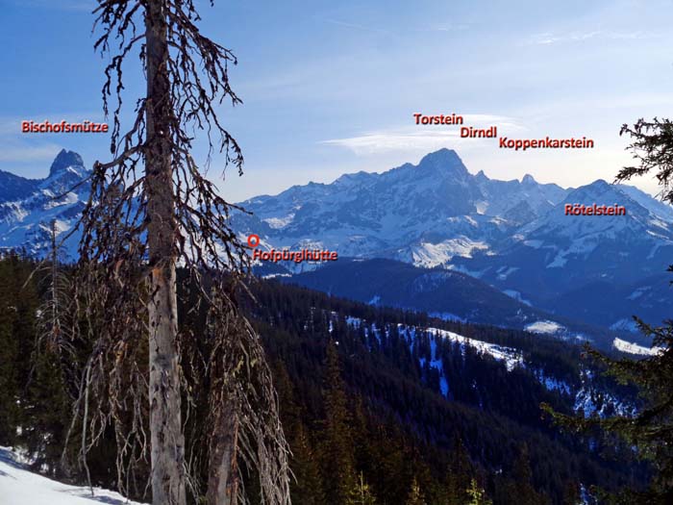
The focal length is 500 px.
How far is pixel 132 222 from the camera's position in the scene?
5898mm

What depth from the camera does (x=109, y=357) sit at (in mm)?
5891

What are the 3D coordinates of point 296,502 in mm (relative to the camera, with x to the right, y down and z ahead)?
(-2877, 18026, 36219)

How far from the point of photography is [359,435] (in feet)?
178

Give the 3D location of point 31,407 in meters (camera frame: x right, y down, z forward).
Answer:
(-22.01, 11.16, 36.22)

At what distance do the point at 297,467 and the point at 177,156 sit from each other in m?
35.9

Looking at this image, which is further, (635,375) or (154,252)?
(635,375)

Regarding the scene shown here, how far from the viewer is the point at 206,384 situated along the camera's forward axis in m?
9.57

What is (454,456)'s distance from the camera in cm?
7262

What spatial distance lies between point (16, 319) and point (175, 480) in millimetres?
44517

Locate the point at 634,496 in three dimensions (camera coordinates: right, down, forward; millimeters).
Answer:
(6123, 5025, 10336)

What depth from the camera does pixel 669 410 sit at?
33.9 feet

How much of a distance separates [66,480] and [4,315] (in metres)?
15.2

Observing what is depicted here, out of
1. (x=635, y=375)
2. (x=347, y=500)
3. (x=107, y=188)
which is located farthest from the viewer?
(x=347, y=500)

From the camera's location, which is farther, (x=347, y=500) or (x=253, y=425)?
(x=347, y=500)

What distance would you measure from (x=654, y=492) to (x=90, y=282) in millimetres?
11368

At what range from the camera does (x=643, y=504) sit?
398 inches

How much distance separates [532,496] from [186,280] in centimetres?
7200

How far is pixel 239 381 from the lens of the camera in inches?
261

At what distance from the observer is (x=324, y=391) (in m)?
50.2

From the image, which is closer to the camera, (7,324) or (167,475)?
(167,475)

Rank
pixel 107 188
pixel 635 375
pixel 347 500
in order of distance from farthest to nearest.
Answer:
pixel 347 500
pixel 635 375
pixel 107 188

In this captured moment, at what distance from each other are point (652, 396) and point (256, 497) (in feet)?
98.6
